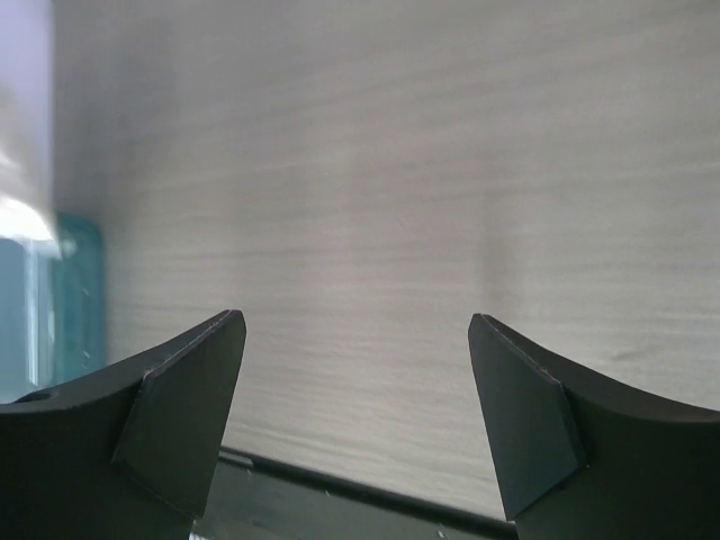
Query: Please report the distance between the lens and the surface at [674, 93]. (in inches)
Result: 12.3 in
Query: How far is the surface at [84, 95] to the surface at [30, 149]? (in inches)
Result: 6.5 in
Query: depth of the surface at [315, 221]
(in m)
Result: 0.460 m
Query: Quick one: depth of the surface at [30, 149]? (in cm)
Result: 73.2 cm
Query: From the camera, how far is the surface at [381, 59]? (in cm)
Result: 42.3 cm
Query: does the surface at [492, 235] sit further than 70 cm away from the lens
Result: no
